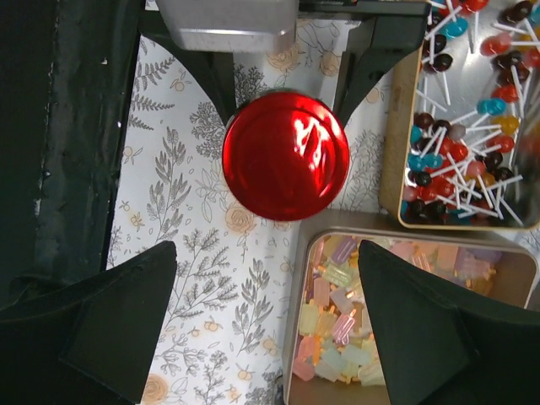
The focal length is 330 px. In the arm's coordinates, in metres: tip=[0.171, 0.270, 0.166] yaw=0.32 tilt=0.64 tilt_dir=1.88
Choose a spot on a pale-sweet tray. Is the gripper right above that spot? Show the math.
Pale-sweet tray: at (297, 295)
Going straight down, the gripper lands at: (267, 188)
Gap right in the picture ≈ 0.026 m
Gap up in the picture ≈ -0.088 m
Picture right, in the arm's axes = (cos(yaw), sin(yaw)) = (cos(0.32), sin(0.32)) = (0.949, 0.315)
Picture up, in the arm's axes = (-sin(yaw), cos(yaw)) = (-0.315, 0.949)
Move = gap right × picture right + gap up × picture up = 0.026 × (0.949, 0.315) + (-0.088) × (-0.315, 0.949) = (0.052, -0.075) m
Goal = tip + move = (0.171, 0.270) + (0.052, -0.075) = (0.223, 0.195) m
Length of the move = √(0.052² + (-0.075)²) = 0.091 m
Lined up (within 0.02 m)? 0.091 ≥ 0.02, so no
